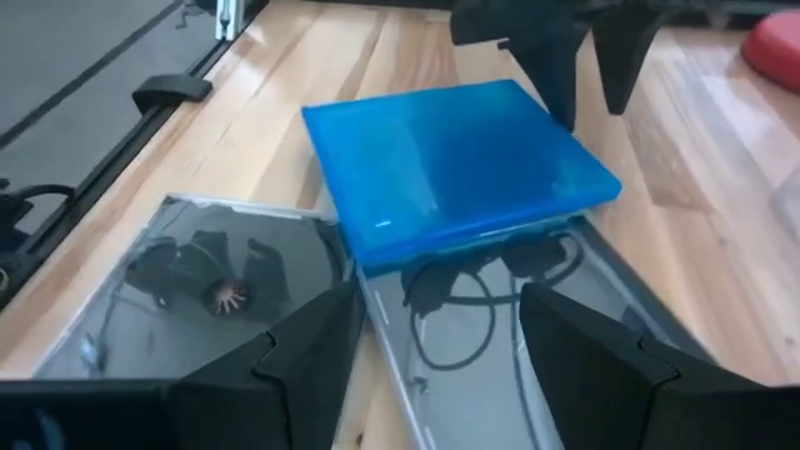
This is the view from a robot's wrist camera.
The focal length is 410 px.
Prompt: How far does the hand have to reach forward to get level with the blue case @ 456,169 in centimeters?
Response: 14.7 centimeters

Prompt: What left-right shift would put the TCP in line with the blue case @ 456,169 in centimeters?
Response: 2.2 centimeters right

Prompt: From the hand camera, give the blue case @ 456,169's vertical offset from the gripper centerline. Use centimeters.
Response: 0.2 centimeters up

